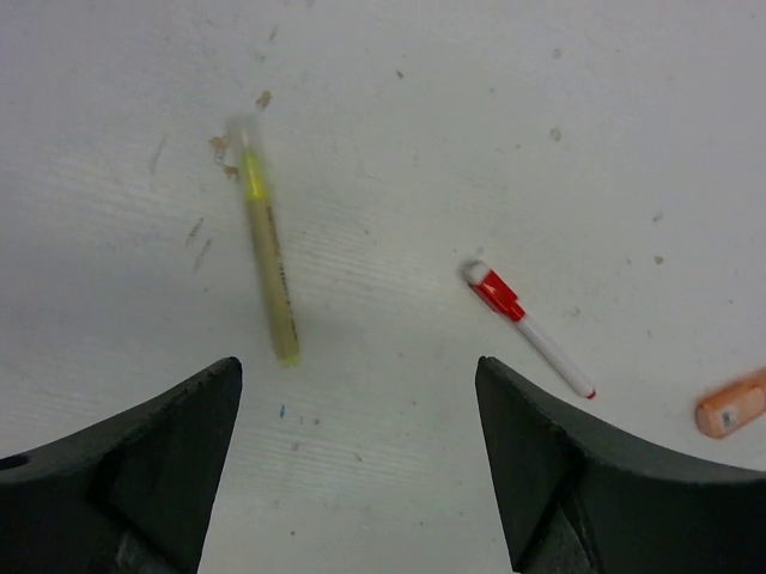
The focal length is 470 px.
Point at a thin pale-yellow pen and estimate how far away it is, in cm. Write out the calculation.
Position in the image: (243, 132)
Endpoints: (239, 116), (291, 364)
Size in pixels = √((291 − 239)² + (364 − 116)²) = 253 px
Real size ≈ 12.1 cm
Distance from the camera = focal length × real size / size in pixels = 470 × 12.1 / 253 = 22.5 cm
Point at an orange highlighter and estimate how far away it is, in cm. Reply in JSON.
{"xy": [727, 409], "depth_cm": 30.4}
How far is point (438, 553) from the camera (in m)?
0.262
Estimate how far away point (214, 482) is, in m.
0.124
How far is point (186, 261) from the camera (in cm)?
21.4
